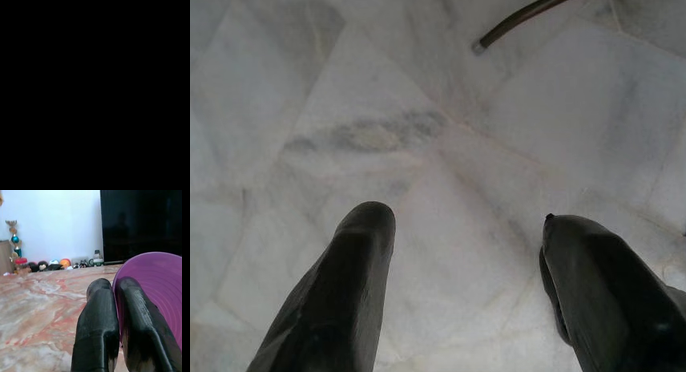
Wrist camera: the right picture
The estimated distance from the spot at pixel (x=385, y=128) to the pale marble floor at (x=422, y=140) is 9 cm.
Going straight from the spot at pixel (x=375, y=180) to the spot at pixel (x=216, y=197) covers 45 cm.
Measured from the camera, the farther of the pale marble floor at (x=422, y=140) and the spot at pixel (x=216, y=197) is the spot at pixel (x=216, y=197).
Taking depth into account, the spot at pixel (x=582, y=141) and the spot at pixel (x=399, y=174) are 38 cm apart.
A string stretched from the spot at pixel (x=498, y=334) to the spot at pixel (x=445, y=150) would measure 39 cm.
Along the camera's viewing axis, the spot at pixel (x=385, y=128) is 73 cm out.
